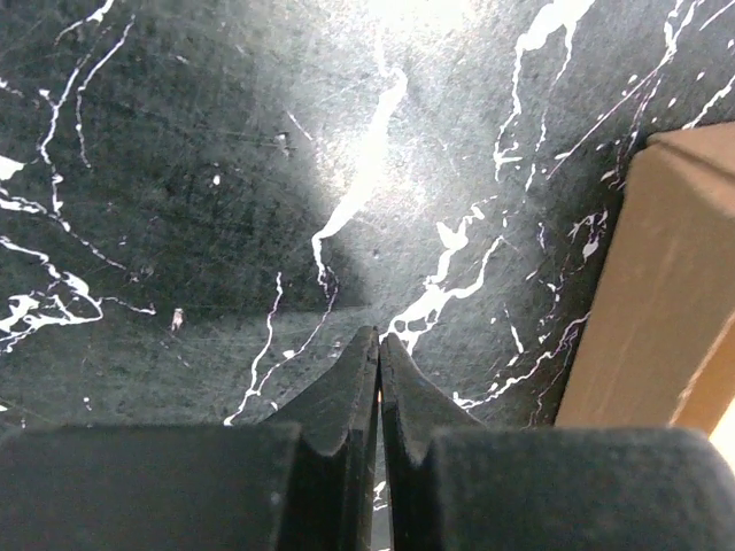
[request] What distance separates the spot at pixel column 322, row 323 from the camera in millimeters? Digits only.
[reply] 159
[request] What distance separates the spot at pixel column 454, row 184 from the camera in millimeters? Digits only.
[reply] 144
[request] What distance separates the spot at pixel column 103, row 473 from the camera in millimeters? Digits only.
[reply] 32
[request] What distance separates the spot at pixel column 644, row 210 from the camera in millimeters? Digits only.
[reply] 153
